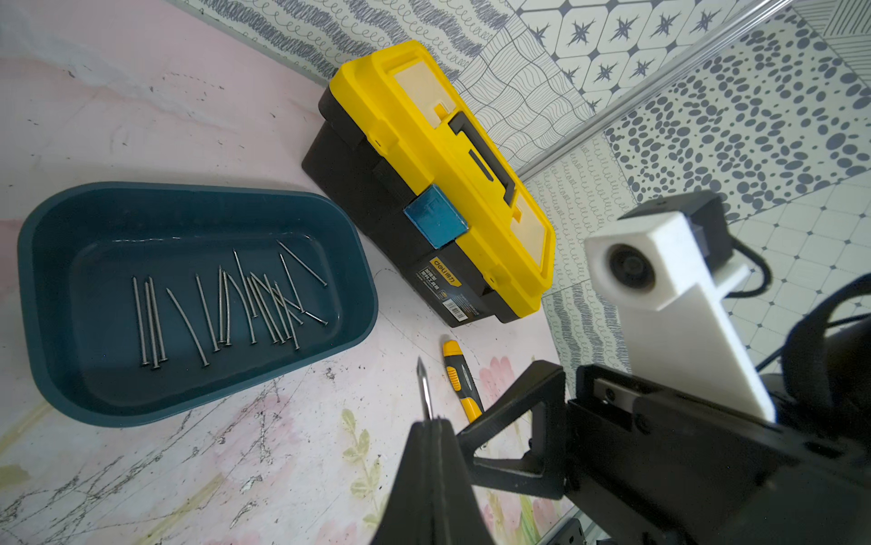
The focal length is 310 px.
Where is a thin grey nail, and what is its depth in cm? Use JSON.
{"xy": [198, 279], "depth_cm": 29.1}
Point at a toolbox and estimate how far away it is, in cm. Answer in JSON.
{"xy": [403, 157], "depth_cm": 33.5}
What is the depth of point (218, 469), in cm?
25.6
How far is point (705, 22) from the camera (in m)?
0.602
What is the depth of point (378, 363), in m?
0.395
